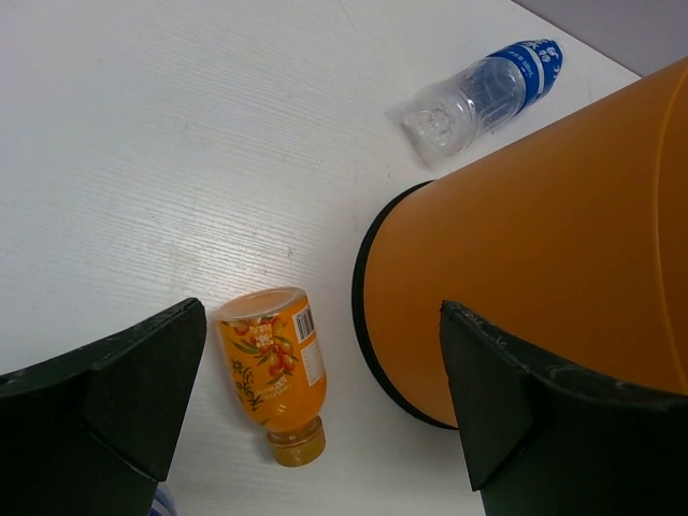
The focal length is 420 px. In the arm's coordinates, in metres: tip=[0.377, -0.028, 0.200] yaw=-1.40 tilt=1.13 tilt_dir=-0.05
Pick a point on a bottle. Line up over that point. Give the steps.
Bottle: at (266, 327)
Where the gripper would land: (251, 324)
Gap right in the picture ≈ 0.009 m
Gap up in the picture ≈ -0.002 m
Picture right, in the arm's axes = (cos(yaw), sin(yaw)) = (cos(-1.40), sin(-1.40)) = (0.170, -0.985)
Picture up, in the arm's axes = (-sin(yaw), cos(yaw)) = (0.985, 0.170)
Move = gap right × picture right + gap up × picture up = 0.009 × (0.170, -0.985) + (-0.002) × (0.985, 0.170) = (0.000, -0.009) m
Goal = tip + move = (0.377, -0.028) + (0.000, -0.009) = (0.377, -0.037) m
Distance to move = √(0.000² + (-0.009)²) = 0.009 m
Lined up already (within 0.02 m)? 0.009 < 0.02, so yes
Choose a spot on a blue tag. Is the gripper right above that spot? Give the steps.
Blue tag: at (539, 58)
Where the gripper would land: (251, 324)
Gap right in the picture ≈ 0.257 m
Gap up in the picture ≈ 0.249 m
Picture right, in the arm's axes = (cos(yaw), sin(yaw)) = (cos(-1.40), sin(-1.40)) = (0.170, -0.985)
Picture up, in the arm's axes = (-sin(yaw), cos(yaw)) = (0.985, 0.170)
Move = gap right × picture right + gap up × picture up = 0.257 × (0.170, -0.985) + 0.249 × (0.985, 0.170) = (0.289, -0.211) m
Goal = tip + move = (0.377, -0.028) + (0.289, -0.211) = (0.666, -0.239) m
Distance to move = √(0.289² + (-0.211)²) = 0.358 m
Lined up (within 0.02 m)? 0.358 ≥ 0.02, so no
